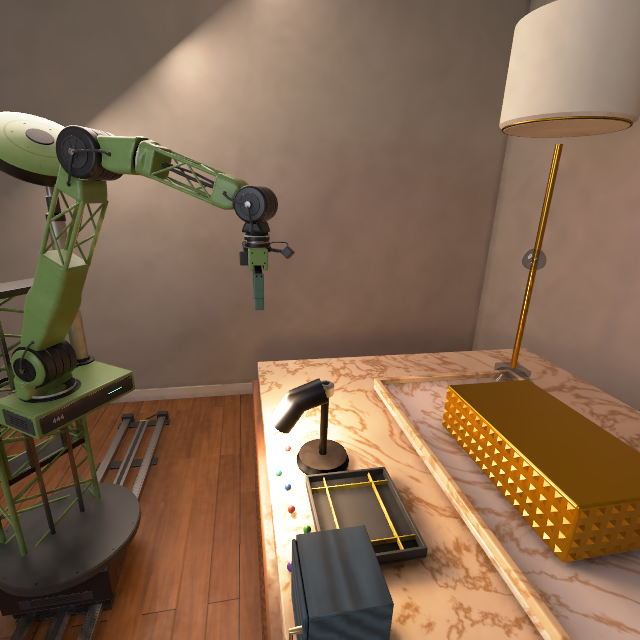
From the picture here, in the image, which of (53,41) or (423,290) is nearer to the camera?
(53,41)

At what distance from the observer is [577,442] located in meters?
1.014

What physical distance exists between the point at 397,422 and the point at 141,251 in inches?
82.14

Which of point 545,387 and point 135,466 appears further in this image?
point 135,466

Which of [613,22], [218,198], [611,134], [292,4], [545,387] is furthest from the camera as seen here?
[292,4]

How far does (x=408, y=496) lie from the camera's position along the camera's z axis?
105.9 centimetres

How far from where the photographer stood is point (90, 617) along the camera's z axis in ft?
4.549

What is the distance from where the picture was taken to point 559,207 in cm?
238.4

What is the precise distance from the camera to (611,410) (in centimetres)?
153.7

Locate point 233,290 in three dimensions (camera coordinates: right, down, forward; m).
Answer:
(-0.633, -0.216, 2.783)

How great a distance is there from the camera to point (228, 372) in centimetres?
297.6

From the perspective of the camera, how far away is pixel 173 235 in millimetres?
2587

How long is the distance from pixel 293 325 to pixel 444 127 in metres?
1.805

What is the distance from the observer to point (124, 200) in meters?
2.464

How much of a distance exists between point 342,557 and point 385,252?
2460 millimetres

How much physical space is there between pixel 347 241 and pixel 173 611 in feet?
7.606

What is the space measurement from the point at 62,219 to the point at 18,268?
157.0 centimetres

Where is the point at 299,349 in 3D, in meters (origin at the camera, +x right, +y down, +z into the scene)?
(-0.163, 0.235, 3.031)

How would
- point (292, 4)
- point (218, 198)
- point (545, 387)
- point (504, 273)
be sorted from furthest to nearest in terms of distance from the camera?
point (504, 273) → point (292, 4) → point (545, 387) → point (218, 198)

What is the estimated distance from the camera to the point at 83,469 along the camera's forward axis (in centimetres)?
216.9

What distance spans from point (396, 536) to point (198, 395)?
92.44 inches

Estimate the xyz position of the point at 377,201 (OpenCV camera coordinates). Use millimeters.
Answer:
(421, -867, 2783)

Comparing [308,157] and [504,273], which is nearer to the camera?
[308,157]
